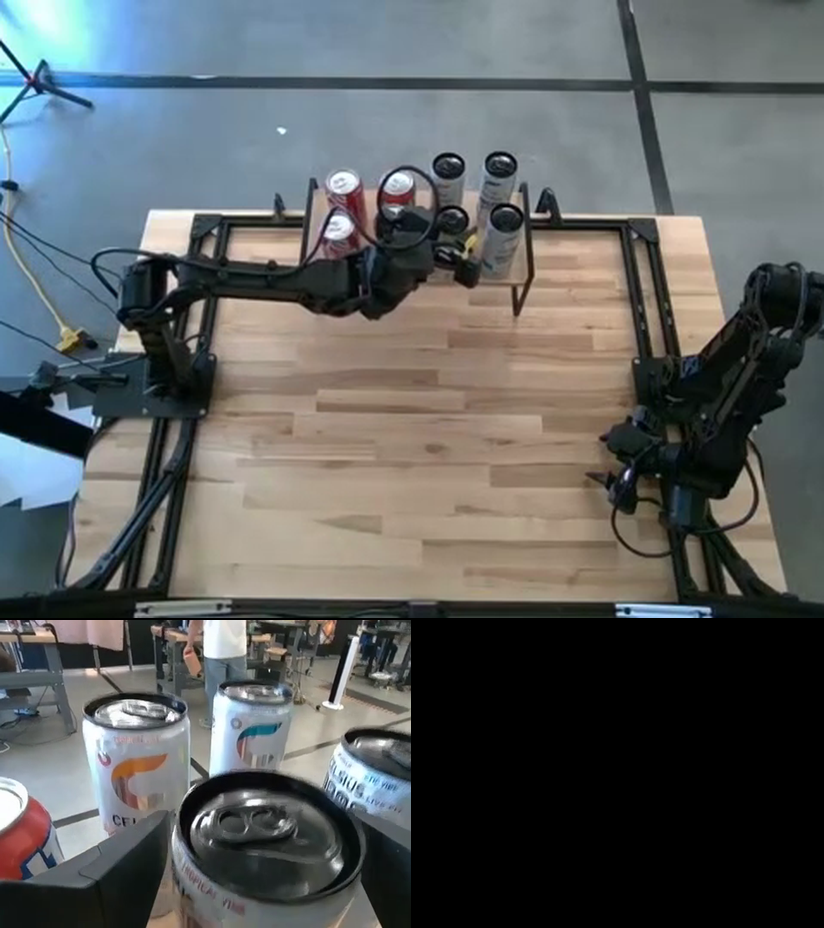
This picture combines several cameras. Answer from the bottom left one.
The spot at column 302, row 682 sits 4.9 metres from the camera.
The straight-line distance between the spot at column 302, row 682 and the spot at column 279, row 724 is 5.2 metres.
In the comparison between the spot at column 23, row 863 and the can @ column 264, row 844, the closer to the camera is the can @ column 264, row 844.
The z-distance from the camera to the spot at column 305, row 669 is 5.2 metres.
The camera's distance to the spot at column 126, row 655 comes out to 4.7 metres.
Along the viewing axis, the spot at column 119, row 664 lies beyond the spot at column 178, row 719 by 4.5 metres.
